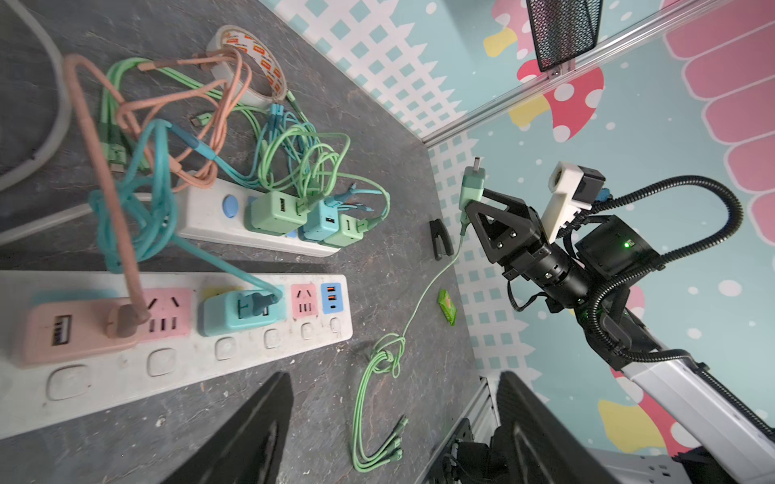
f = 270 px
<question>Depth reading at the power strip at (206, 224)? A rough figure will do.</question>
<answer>23 cm</answer>
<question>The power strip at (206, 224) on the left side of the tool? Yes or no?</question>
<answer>Yes</answer>
